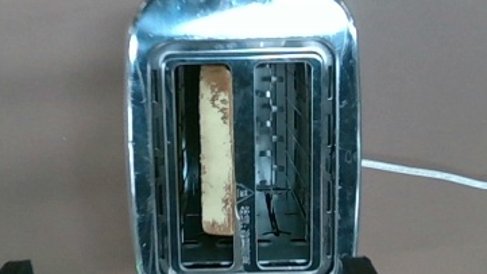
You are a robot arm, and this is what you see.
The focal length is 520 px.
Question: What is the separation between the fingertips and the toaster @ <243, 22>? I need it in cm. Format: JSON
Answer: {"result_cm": 19.2}

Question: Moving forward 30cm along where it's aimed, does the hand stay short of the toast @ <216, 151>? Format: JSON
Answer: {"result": false}

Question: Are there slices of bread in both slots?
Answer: No, only the left slot has bread in it.

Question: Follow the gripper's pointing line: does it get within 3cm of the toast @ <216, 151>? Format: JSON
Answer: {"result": true}

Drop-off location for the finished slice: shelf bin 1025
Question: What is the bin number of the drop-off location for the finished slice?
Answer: The drop-off location is bin 1025.

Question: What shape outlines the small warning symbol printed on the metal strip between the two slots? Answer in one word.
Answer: Triangle

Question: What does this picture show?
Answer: A shiny metal two-slot toaster is seen from above on a brown surface, with a slice of bread in its left slot and a white cord running off to the right.

